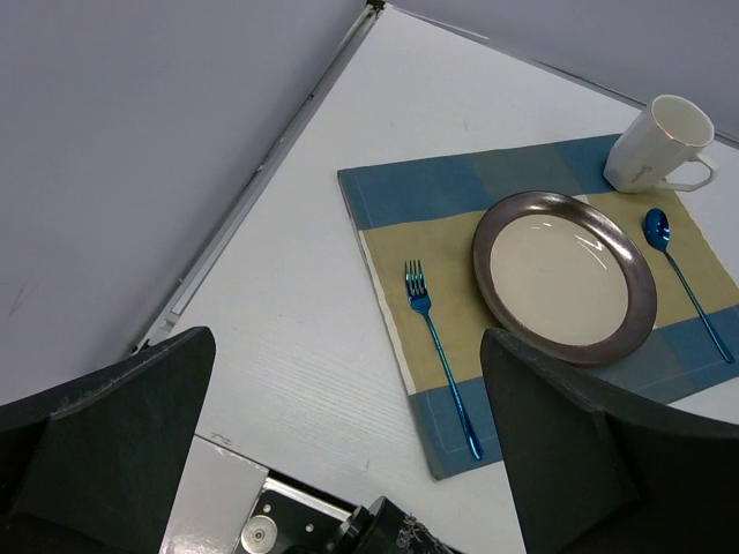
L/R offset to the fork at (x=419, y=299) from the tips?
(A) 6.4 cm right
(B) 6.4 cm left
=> (A)
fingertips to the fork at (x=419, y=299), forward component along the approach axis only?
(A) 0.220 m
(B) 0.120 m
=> (A)
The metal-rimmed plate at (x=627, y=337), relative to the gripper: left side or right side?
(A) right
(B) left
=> (A)
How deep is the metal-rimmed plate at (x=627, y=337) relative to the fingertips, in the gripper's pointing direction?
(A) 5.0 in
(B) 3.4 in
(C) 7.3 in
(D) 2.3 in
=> (C)
